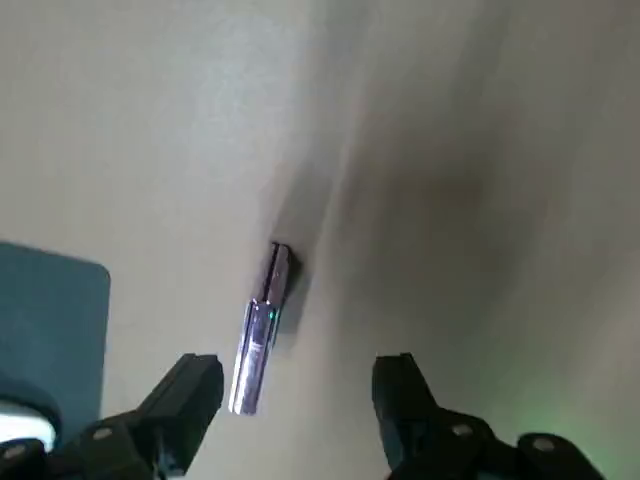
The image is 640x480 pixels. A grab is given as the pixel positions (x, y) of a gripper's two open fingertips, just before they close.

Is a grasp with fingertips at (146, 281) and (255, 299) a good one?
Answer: No

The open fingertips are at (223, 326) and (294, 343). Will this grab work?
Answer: Yes

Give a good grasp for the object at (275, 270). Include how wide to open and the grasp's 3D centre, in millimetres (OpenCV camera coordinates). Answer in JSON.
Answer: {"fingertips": [[228, 323], [292, 336]], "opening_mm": 38, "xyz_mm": [-37, 51, 231]}

